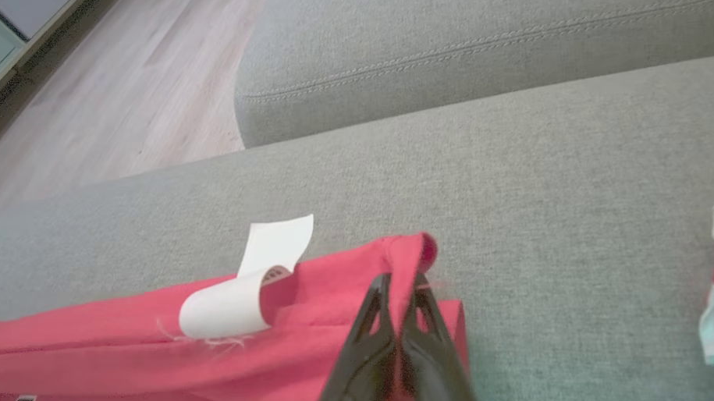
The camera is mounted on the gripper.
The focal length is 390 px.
Q: Give me the depth of the surface at x=545, y=59.
A: 33.7 centimetres
Q: how far away is the surface at x=431, y=208 from the surface at x=557, y=137
A: 8.1 centimetres
Q: What's the range from the camera to the surface at x=457, y=180?
A: 21.0 centimetres
Q: Estimate depth: the surface at x=574, y=83.
A: 25.6 centimetres
Q: Give me the direct distance from the surface at x=545, y=59 to the surface at x=457, y=180.
A: 20.0 centimetres
